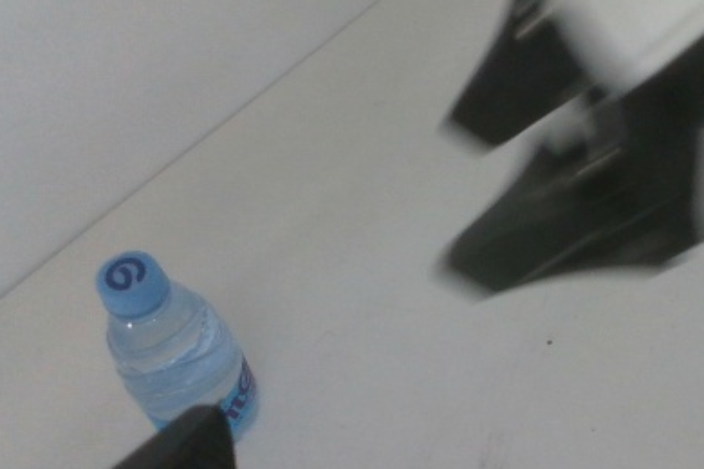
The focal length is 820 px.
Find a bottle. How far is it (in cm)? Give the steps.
Location: (176, 349)
Edge pixels: (121, 378), (223, 320)
Apparent size = sqrt((223 - 121)^2 + (378 - 320)^2) = 117 px
Actual size ≈ 6.3 cm
Distance = focal length * actual size / apparent size = 820 * 6.3 / 117 = 44.2 cm
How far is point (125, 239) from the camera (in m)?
0.64
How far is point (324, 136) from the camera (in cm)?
69.3
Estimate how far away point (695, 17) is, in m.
0.21
